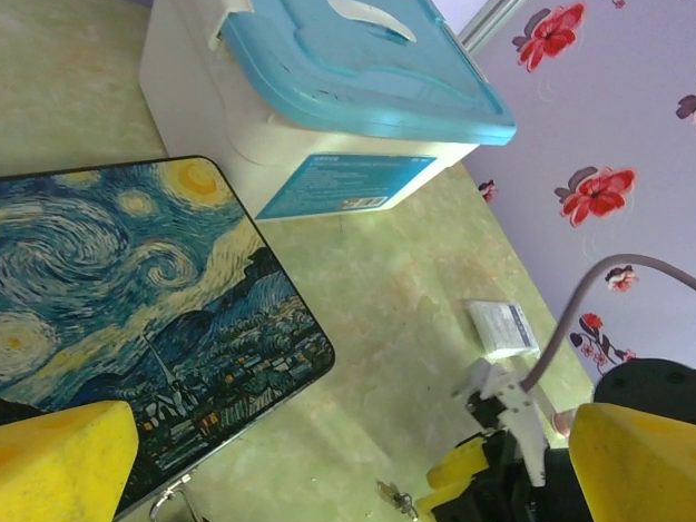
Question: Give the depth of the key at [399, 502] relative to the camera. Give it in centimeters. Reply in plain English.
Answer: About 36.1 cm from the camera.

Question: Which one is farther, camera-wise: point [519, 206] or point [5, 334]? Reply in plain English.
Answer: Looks like point [519, 206].

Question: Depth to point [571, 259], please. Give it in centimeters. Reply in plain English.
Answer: Depth: 73.1 cm.

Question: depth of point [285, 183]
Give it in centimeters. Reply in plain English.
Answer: Looks like 36.2 cm.

